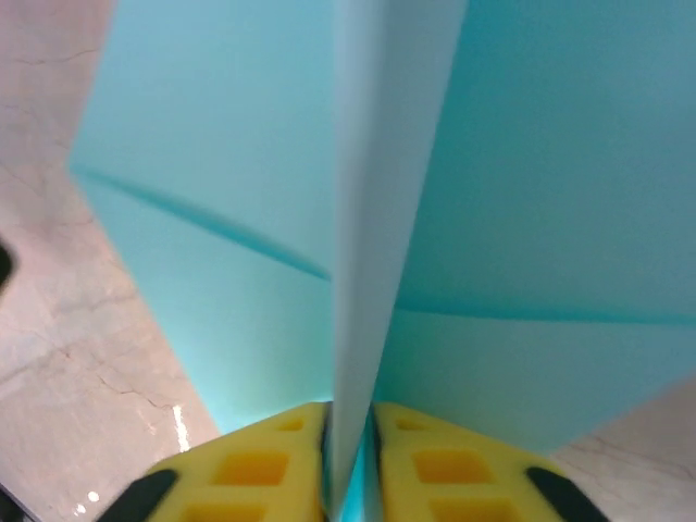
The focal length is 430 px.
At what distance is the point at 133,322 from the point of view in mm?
144

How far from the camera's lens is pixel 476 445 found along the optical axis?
70 millimetres

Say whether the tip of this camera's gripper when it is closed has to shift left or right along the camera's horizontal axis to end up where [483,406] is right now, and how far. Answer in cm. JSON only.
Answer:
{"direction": "right", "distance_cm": 2.8}

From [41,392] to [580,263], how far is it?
23.0cm

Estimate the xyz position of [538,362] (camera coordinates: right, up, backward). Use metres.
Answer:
(0.037, -0.019, -0.081)

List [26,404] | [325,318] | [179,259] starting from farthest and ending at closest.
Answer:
[26,404], [179,259], [325,318]

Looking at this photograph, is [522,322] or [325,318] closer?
[522,322]

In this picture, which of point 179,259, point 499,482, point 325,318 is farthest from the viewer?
point 179,259

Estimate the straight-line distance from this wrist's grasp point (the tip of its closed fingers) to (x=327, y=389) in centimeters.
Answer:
1.7

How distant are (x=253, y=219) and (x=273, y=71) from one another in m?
0.03

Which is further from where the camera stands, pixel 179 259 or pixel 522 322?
pixel 179 259

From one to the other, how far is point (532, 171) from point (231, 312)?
8.3cm

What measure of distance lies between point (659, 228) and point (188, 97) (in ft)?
0.33

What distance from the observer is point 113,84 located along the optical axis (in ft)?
0.37

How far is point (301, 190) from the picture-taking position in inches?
3.75

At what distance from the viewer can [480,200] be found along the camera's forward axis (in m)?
0.08

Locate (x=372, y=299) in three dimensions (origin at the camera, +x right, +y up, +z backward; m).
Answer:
(0.007, -0.008, -0.096)

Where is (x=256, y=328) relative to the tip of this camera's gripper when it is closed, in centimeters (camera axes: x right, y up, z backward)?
(-2.5, 1.7, -2.3)

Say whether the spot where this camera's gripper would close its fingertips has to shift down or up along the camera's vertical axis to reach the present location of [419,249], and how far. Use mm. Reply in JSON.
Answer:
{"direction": "up", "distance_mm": 38}

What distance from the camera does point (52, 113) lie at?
0.13 metres

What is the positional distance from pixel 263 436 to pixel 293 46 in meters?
0.07

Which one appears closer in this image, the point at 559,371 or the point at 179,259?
the point at 559,371

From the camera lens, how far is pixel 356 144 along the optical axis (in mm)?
87

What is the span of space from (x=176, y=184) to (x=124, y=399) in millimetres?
96

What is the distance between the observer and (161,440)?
15.9 centimetres

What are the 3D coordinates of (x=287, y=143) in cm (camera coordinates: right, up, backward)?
(-1.2, 2.6, -9.3)

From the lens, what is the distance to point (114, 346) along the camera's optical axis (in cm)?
15.4
